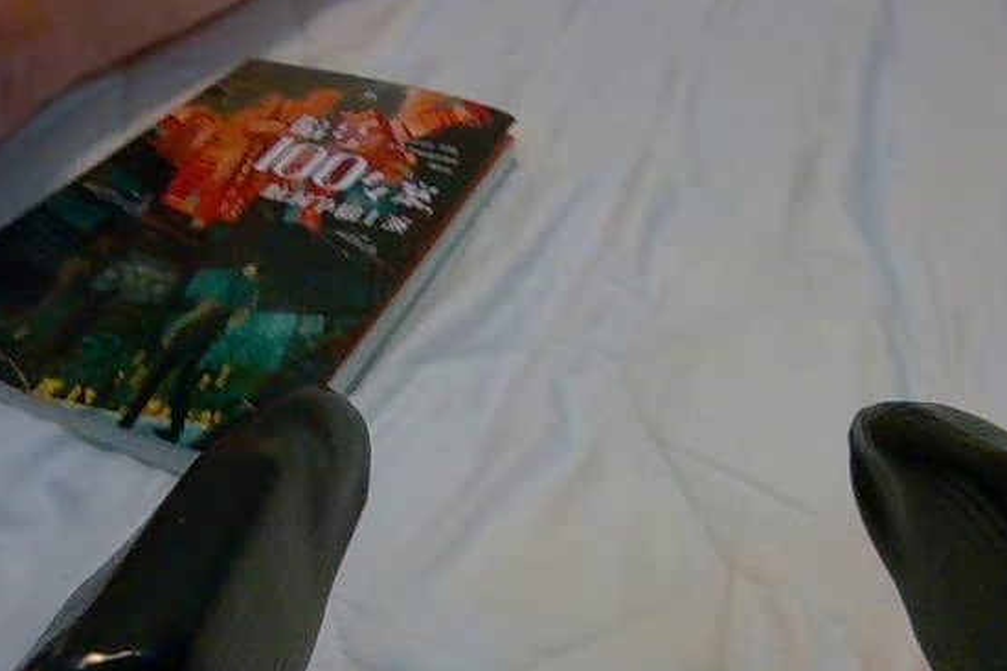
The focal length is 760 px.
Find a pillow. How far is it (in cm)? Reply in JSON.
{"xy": [41, 32], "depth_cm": 27.9}
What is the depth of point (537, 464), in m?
0.240
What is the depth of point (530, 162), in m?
0.344
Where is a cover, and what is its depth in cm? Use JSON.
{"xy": [219, 263], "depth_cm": 26.6}
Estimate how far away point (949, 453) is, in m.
0.079
